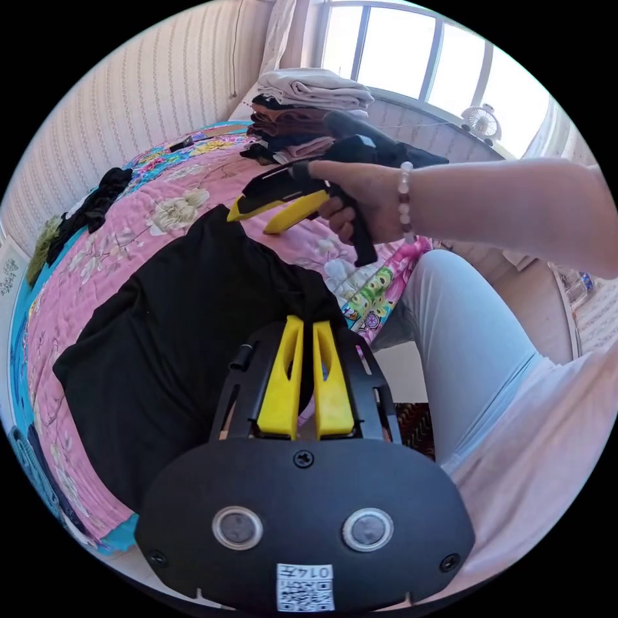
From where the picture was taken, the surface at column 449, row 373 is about 23.7 cm away.
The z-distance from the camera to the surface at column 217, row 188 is 42.4 cm.
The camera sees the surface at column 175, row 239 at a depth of 27.8 cm.
